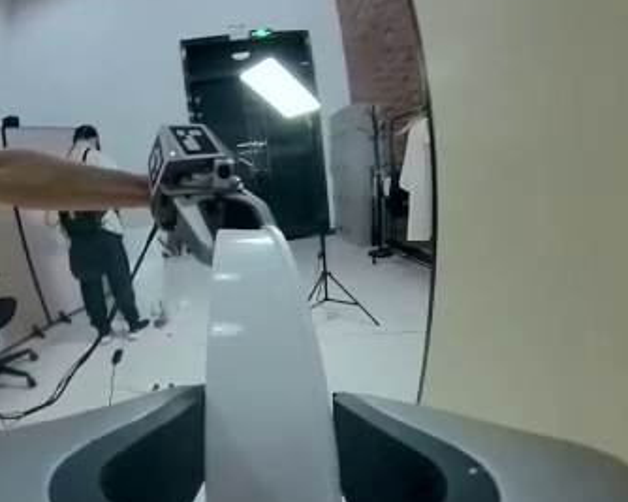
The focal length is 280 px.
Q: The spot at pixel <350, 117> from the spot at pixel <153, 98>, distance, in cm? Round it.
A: 276 cm
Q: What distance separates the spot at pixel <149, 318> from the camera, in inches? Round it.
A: 78 in
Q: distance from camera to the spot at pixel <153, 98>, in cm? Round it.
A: 335 cm
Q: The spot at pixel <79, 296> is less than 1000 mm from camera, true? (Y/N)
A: N
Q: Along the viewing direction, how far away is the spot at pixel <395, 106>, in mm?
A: 2989 mm
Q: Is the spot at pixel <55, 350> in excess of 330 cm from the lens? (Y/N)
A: N
